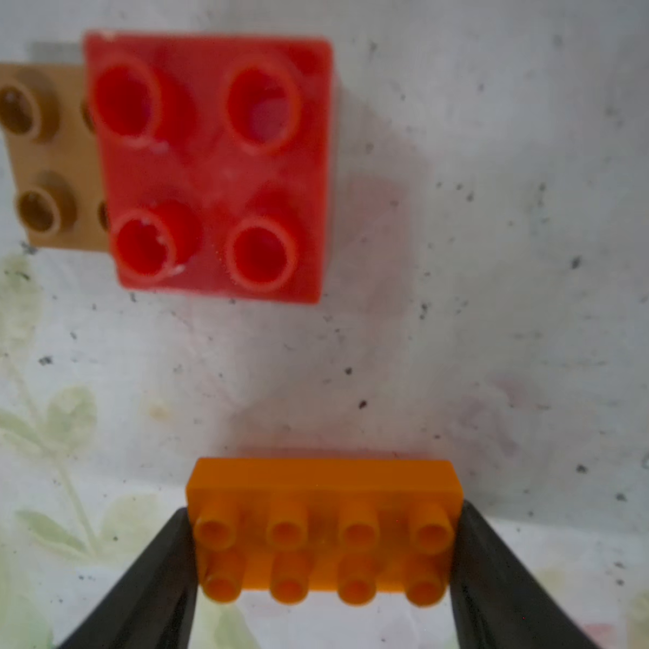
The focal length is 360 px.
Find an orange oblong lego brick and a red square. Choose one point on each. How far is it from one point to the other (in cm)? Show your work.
Orange oblong lego brick: pixel (346, 528), depth ≈ 8.1 cm
Red square: pixel (231, 239), depth ≈ 4.7 cm
Difference across the image ≈ 5.6 cm
Depth difference = 8.1 - 4.7 = 3.4 cm
Straight-line distance = √(difference across the image² + depth difference²) = √(5.6² + 3.4²) = 6.6 cm
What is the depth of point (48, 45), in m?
0.072
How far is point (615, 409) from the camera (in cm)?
8.7
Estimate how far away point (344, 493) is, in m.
0.083
